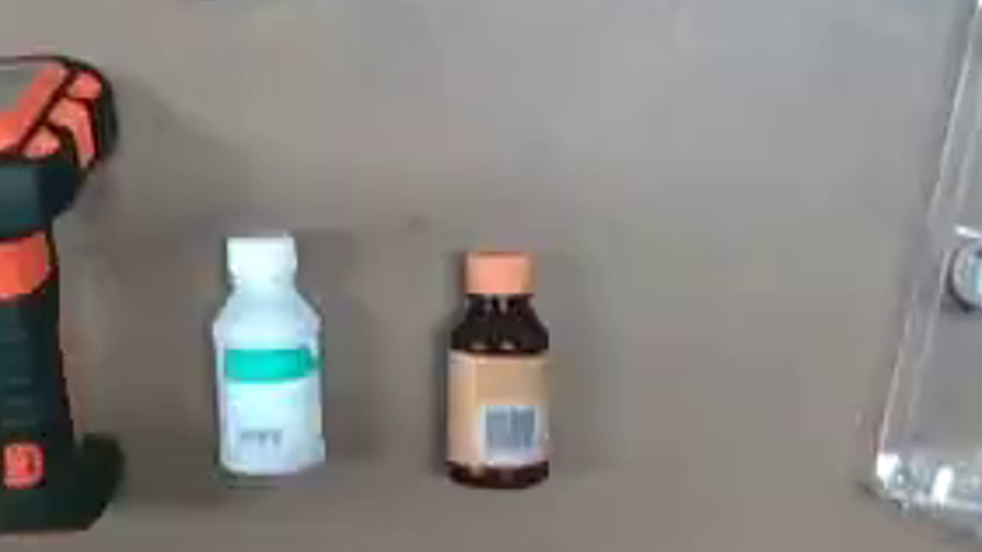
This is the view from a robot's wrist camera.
The brown medicine bottle located at column 501, row 379 and the white medicine bottle located at column 267, row 361 sit about 97 millimeters from each other.
Looking through the camera, the barcode scanner is about 520 millimeters away.
In the real world, the longest dimension of the brown medicine bottle located at column 501, row 379 is about 98 millimeters.
In reality, the brown medicine bottle located at column 501, row 379 is 44 millimeters wide.
